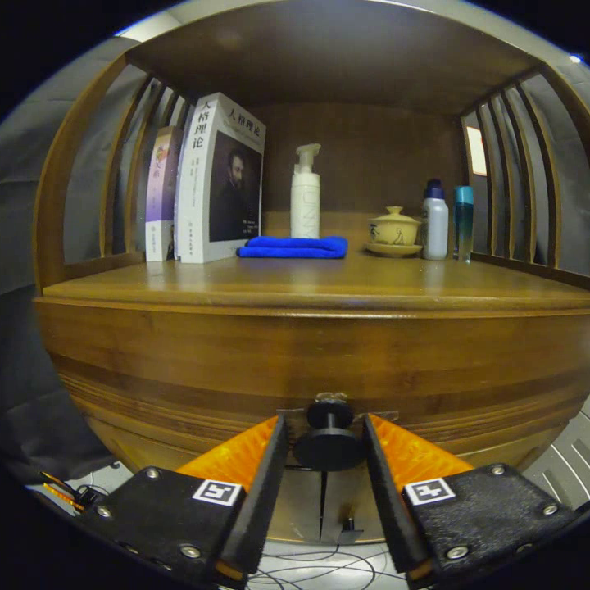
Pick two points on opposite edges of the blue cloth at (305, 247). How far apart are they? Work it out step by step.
Physical size ~ 13.8 cm
Edges: (240, 247), (347, 247)
Size in the image = 347 - 240 = 107 px
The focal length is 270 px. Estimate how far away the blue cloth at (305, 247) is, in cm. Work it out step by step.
Distance = focal length * physical size / size in the image = 270 * 13.8 / 107 = 34.8 cm
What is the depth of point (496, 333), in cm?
13.5
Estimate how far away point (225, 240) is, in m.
0.320
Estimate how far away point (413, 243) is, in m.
0.358
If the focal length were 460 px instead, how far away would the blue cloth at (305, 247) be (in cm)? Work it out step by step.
Distance = focal length * physical size / size in the image = 460 * 13.8 / 107 = 59.3 cm
